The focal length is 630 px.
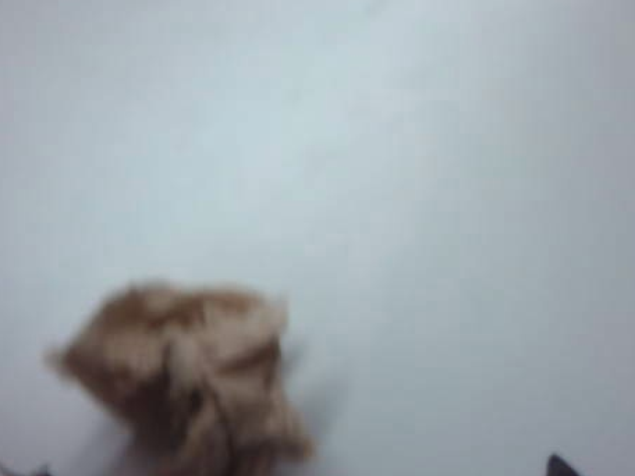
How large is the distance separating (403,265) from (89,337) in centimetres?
9.7

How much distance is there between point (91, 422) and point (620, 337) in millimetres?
159

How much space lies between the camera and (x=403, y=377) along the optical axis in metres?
0.184

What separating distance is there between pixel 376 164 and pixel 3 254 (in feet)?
0.381

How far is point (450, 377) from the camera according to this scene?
185 millimetres

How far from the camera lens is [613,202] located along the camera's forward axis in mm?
220

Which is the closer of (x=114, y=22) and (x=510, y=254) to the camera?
(x=510, y=254)

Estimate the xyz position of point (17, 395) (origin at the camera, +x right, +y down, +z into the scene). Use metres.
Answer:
(-0.077, 0.041, 0.170)

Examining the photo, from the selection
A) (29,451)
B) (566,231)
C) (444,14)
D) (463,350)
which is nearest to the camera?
(29,451)

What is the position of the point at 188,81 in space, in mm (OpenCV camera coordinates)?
(-44, -54, 220)

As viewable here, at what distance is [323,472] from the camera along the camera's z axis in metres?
0.170

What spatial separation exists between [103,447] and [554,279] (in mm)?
143

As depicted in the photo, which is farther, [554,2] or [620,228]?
[554,2]

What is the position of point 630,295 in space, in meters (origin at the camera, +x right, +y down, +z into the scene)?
(0.104, 0.019, 0.204)

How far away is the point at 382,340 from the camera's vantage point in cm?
18.8

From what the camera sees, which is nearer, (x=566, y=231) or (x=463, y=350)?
(x=463, y=350)

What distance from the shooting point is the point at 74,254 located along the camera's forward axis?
189 mm

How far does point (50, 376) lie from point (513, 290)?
0.451 feet

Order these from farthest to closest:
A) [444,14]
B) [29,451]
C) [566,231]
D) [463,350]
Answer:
1. [444,14]
2. [566,231]
3. [463,350]
4. [29,451]

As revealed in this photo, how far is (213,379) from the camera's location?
140 millimetres

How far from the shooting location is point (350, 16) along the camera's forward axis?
0.242 m

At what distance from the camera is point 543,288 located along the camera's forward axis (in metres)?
0.202

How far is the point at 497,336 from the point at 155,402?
103 millimetres
